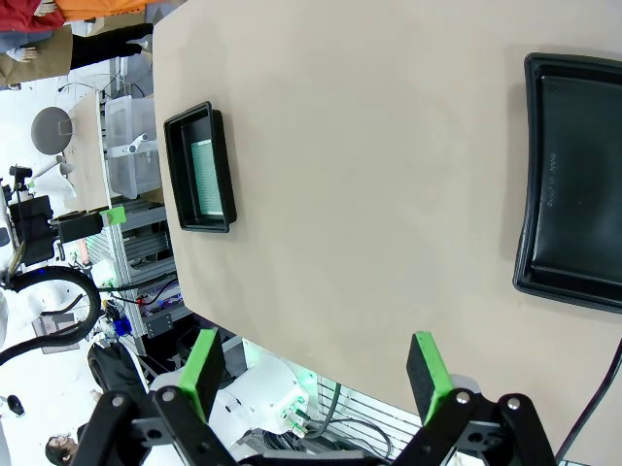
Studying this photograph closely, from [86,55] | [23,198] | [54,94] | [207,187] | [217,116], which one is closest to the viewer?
[23,198]

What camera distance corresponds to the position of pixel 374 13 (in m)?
0.288

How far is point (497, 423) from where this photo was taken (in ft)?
0.262

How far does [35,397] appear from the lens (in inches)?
77.18

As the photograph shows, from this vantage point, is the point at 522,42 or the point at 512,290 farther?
the point at 512,290

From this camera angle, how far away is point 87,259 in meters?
1.824

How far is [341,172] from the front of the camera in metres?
0.371

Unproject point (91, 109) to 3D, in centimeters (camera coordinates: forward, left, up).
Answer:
(121.5, 93.9, 57.8)

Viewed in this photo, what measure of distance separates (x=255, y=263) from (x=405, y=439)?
0.461 meters

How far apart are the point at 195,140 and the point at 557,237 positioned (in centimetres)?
51.1

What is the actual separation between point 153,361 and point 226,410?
158.1 cm

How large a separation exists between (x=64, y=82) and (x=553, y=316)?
11.008 feet

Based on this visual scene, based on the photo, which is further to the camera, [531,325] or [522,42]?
[531,325]

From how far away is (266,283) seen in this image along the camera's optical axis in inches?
19.92

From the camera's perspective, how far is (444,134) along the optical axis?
0.940 ft

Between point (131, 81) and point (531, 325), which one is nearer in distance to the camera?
point (531, 325)

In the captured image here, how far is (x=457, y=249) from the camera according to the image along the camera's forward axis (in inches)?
12.17

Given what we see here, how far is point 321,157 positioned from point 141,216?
145.3 cm

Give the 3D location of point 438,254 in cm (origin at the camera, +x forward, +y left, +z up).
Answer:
(32.3, -12.6, -1.2)

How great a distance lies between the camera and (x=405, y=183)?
326 mm

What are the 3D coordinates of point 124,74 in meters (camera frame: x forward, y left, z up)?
(2.487, 1.615, 1.477)

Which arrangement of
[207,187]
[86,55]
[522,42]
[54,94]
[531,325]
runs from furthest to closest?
[54,94]
[86,55]
[207,187]
[531,325]
[522,42]

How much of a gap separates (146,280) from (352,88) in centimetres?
152.8
